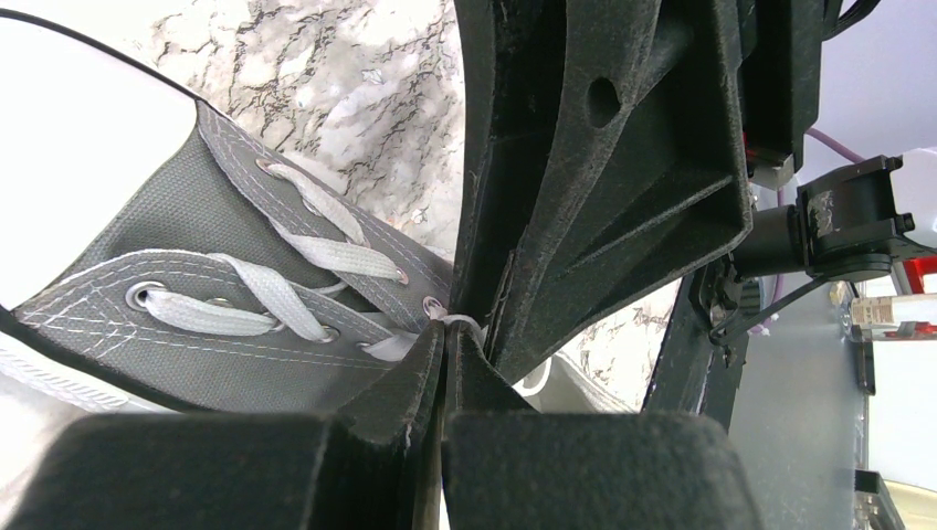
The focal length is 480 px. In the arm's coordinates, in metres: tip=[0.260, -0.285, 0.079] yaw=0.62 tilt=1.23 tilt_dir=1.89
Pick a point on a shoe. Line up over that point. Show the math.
Shoe: at (209, 289)
Where the gripper would land: (449, 331)
Offset right in the image ~ -0.064 m
Offset up in the image ~ 0.008 m
Image right, in the arm's axes = (cos(yaw), sin(yaw)) = (cos(0.62), sin(0.62)) = (0.814, 0.581)
Image up, in the arm's axes = (-sin(yaw), cos(yaw)) = (-0.581, 0.814)
Move = offset right * image right + offset up * image up = -0.064 * (0.814, 0.581) + 0.008 * (-0.581, 0.814) = (-0.057, -0.031) m
Goal = tip + move = (0.260, -0.285) + (-0.057, -0.031) = (0.203, -0.316) m
Distance to move = sqrt((-0.057)**2 + (-0.031)**2) = 0.065 m
Lined up already (within 0.02 m)? 0.065 >= 0.02, so no
